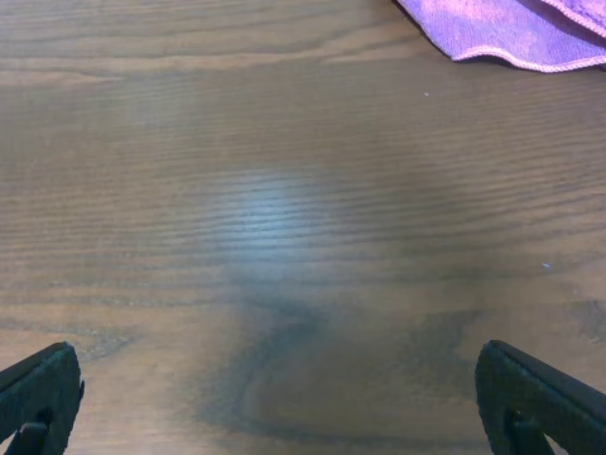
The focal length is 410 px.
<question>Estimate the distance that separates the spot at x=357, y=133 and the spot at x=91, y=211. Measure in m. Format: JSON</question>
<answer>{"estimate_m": 0.161}</answer>
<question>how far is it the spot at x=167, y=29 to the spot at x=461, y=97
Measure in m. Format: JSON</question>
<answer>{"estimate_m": 0.215}</answer>
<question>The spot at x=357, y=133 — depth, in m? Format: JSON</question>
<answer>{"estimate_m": 0.250}</answer>
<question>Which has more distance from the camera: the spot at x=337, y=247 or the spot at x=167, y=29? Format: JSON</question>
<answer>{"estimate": "spot at x=167, y=29"}</answer>
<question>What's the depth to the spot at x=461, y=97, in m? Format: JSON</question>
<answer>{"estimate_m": 0.266}</answer>
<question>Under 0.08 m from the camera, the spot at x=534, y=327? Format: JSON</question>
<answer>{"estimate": false}</answer>
